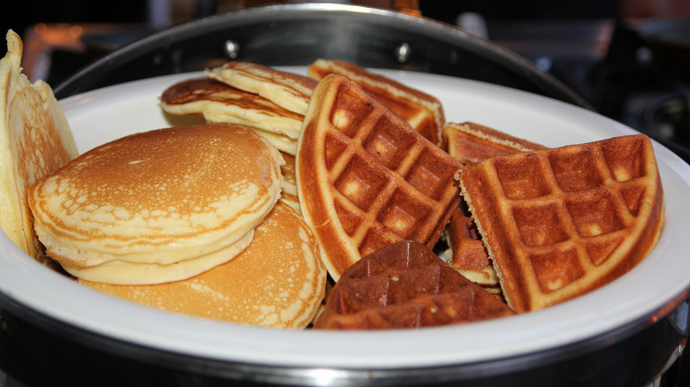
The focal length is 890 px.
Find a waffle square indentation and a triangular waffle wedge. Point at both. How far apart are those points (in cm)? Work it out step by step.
Waffle square indentation: at (594, 215), depth ≈ 39.6 cm
Triangular waffle wedge: at (369, 177), depth ≈ 43.3 cm
Offset across the image ≈ 10.1 cm
Depth offset = 43.3 - 39.6 = 3.7 cm
Total distance = √(offset across the image² + depth offset²) = √(10.1² + 3.7²) = 10.8 cm
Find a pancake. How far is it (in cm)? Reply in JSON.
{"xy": [157, 196], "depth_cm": 36.6}
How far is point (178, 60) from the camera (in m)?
0.527
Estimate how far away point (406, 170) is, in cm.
43.1
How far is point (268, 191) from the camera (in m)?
0.382
